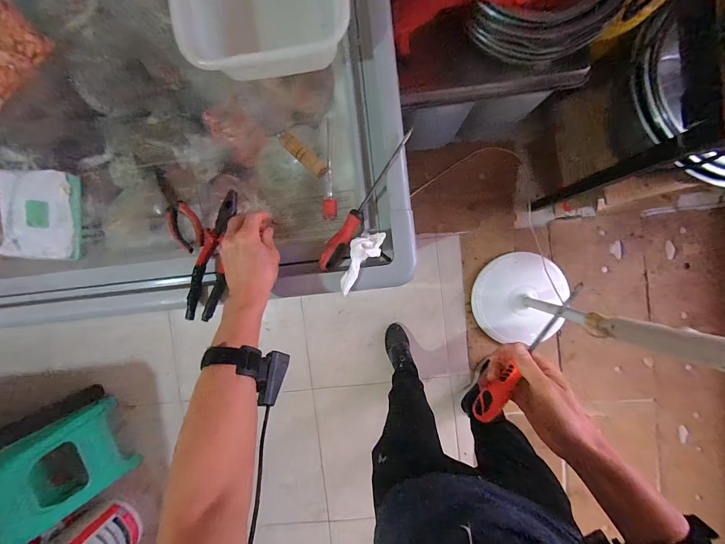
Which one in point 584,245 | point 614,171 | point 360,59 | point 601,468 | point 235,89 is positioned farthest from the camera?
point 584,245

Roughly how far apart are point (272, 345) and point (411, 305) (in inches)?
23.77

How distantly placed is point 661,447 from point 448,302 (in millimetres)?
991

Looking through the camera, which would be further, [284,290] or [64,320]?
[64,320]

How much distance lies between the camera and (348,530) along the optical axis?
1.304 meters

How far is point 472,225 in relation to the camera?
125.4 cm

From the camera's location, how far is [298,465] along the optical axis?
1.326 meters

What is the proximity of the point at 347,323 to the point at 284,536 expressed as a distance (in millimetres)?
918

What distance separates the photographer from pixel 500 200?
1.212 meters

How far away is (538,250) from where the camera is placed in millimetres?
1181

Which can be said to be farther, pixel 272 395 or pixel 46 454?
pixel 46 454

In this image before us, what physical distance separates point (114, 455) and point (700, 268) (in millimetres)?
2459

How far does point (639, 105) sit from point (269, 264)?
115.8 centimetres

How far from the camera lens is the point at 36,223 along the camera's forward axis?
1.528 ft

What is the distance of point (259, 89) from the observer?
611 mm

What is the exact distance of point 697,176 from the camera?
0.894 meters

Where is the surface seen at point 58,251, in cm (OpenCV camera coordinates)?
(-48.3, -3.2, 49.0)

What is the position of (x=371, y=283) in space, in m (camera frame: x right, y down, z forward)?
(0.013, 0.019, 0.488)

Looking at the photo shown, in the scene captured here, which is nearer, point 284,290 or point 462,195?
point 284,290

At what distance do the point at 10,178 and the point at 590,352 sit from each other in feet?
5.405

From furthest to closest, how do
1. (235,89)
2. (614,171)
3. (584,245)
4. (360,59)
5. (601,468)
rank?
(584,245)
(614,171)
(235,89)
(360,59)
(601,468)

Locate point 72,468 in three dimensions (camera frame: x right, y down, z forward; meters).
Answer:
(-1.145, 0.776, 1.214)

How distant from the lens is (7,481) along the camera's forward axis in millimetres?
1017
